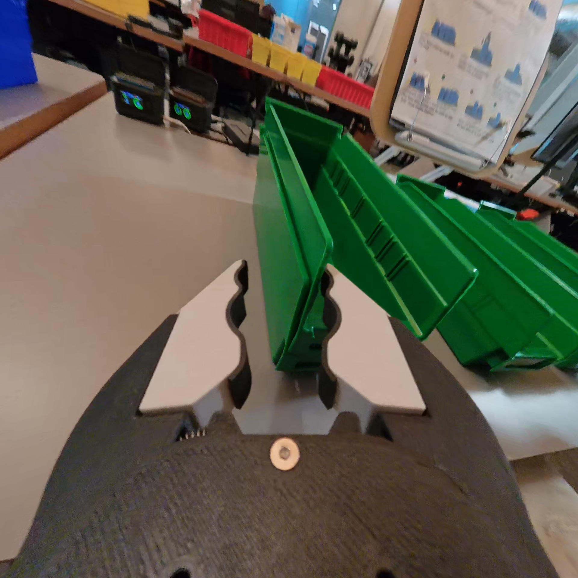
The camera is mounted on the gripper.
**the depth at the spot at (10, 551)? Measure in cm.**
10.4 cm

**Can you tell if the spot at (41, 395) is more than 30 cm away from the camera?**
Nope

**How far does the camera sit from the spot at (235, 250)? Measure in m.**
0.289 m

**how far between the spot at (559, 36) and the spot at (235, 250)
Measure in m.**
8.586 m

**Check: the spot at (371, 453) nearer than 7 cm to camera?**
Yep

